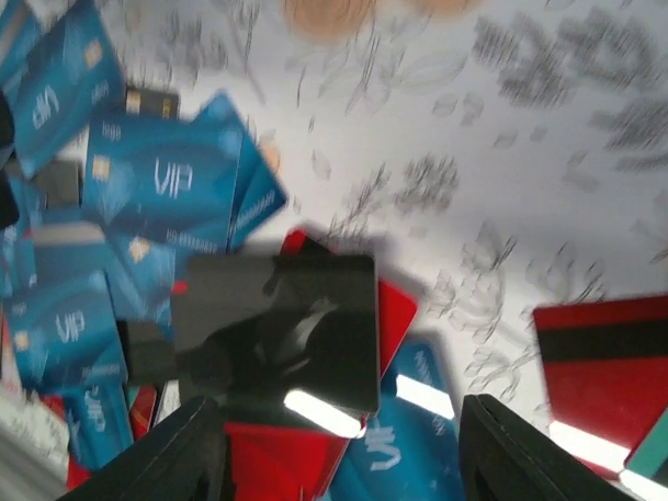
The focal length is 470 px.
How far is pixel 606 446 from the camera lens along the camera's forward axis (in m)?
0.134

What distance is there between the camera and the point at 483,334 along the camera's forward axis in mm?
148

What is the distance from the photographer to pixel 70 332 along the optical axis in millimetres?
235

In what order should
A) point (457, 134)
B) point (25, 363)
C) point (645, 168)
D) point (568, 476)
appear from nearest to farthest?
point (568, 476), point (645, 168), point (457, 134), point (25, 363)

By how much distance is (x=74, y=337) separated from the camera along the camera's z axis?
0.234 meters

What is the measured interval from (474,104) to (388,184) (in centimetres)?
3.6

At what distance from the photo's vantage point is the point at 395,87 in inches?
5.97

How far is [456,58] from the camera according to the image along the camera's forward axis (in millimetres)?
141

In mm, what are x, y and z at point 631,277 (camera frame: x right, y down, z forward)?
(81, 7, 127)

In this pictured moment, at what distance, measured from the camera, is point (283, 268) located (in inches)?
6.68

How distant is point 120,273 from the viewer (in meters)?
0.217

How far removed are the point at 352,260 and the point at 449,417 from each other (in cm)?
6.0

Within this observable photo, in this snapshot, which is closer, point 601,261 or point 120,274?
point 601,261

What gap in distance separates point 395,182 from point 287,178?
0.042m

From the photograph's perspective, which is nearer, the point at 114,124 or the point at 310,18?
the point at 310,18

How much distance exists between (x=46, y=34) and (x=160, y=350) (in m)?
0.162

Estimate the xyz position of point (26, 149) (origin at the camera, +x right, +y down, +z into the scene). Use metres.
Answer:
(-0.158, -0.052, 0.242)

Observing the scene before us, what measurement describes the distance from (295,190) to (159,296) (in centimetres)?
8.3

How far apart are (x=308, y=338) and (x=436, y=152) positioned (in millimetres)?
76

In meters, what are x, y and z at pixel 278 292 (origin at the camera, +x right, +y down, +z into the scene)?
(-0.020, 0.015, 0.171)

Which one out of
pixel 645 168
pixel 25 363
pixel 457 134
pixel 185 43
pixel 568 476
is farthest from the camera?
pixel 25 363

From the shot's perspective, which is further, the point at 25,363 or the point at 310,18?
the point at 25,363

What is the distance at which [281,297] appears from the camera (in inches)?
6.69
